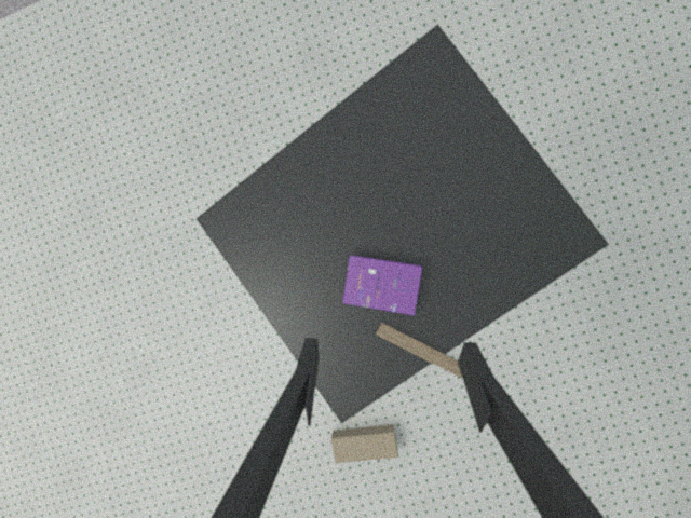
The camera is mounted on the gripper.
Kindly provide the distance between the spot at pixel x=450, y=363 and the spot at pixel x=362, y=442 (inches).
5.3 in
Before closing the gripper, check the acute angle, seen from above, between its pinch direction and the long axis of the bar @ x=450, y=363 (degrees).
25 deg
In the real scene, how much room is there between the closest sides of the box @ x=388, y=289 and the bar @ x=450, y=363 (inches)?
0.7 in
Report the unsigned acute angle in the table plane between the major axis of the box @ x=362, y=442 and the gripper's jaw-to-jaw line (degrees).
11 deg
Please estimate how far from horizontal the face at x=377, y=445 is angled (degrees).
0 deg
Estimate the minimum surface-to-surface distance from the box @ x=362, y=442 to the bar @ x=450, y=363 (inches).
3.4 in
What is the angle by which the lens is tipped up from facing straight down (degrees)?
6 deg
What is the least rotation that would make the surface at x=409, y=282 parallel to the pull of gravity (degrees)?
90 deg
